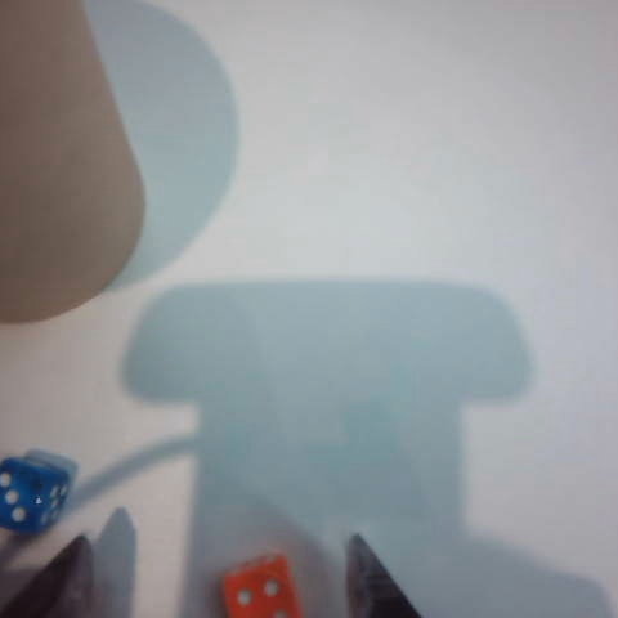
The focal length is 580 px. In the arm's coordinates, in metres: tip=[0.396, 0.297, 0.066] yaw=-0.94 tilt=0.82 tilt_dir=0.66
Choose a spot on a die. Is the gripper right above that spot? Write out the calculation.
Die: at (27, 489)
Where the gripper would land: (234, 522)
Error right in the image ≈ -0.039 m
Error up in the image ≈ 0.006 m
Image right, in the arm's axes = (cos(yaw), sin(yaw)) = (cos(-0.94), sin(-0.94)) = (0.590, -0.808)
Image up, in the arm's axes = (-sin(yaw), cos(yaw)) = (0.808, 0.590)
Move = error right × image right + error up × image up = -0.039 × (0.590, -0.808) + 0.006 × (0.808, 0.590) = (-0.018, 0.035) m
Goal = tip + move = (0.396, 0.297) + (-0.018, 0.035) = (0.378, 0.332) m
Distance to move = √((-0.018)² + 0.035²) = 0.039 m
Lined up (within 0.02 m)? 0.039 ≥ 0.02, so no
